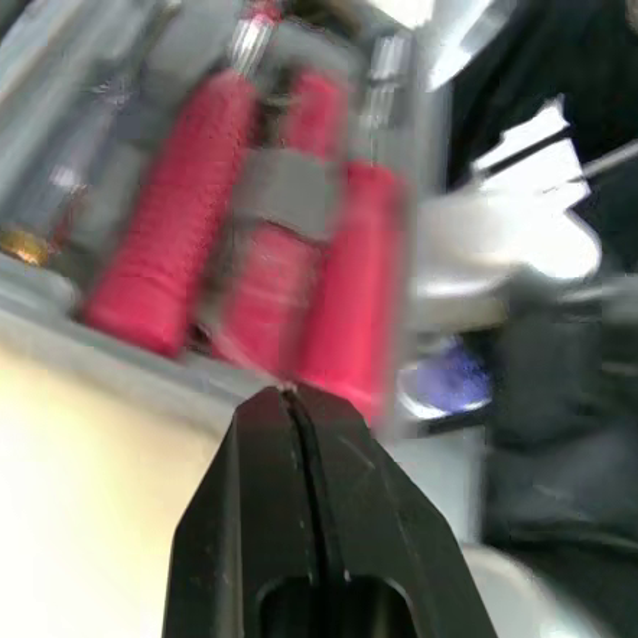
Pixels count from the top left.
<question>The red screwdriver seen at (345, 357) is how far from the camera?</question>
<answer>Its depth is about 14.0 cm.</answer>
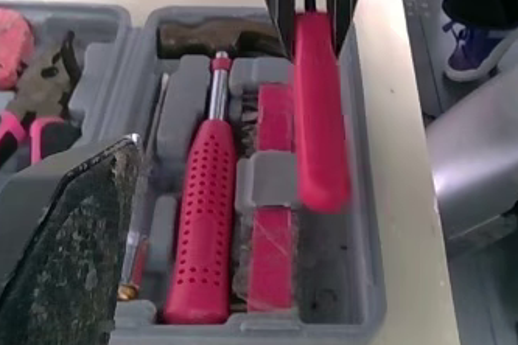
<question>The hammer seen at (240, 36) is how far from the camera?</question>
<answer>Its depth is about 33.1 cm.</answer>
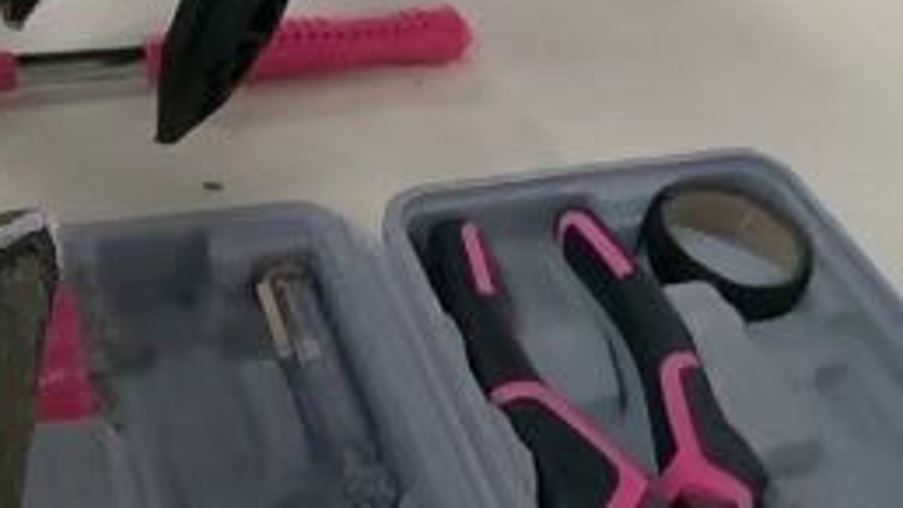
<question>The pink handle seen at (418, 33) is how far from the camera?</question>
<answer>Its depth is about 42.5 cm.</answer>
